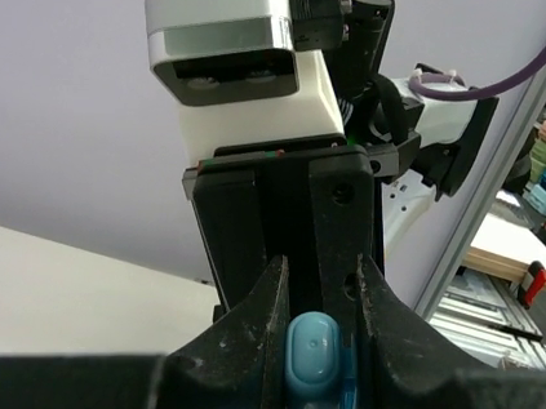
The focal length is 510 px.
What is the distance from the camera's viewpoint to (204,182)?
167 mm

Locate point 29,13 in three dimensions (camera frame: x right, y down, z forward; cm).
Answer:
(-32.4, -25.6, 71.1)

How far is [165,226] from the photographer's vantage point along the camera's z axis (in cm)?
83.0

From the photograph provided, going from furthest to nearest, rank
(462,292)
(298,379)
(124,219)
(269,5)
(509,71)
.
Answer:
(462,292) → (124,219) → (509,71) → (269,5) → (298,379)

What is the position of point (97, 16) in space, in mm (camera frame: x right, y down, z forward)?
(-235, -254, 708)

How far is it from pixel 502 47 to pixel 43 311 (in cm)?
70.6

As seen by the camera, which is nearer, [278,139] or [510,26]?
[278,139]

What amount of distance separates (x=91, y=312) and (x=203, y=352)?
620mm

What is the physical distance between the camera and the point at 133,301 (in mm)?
700

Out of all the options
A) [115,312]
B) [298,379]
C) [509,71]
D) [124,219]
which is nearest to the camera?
[298,379]

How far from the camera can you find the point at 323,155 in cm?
17.1

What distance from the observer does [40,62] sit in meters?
0.736

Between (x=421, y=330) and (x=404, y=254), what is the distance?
30.01 inches

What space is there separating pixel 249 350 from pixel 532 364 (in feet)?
3.077

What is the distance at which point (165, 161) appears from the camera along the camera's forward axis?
78.7cm

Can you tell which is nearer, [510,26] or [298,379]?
[298,379]

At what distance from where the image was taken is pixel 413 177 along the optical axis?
1.697 feet

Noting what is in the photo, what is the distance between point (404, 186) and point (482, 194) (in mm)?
307

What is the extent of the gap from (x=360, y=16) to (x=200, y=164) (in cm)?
10.2

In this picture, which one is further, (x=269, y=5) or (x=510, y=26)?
(x=510, y=26)

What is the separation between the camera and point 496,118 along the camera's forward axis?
0.723 metres

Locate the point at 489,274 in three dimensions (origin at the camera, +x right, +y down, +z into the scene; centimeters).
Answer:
(48.1, 15.5, 107.8)

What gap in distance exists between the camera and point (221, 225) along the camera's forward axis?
169mm
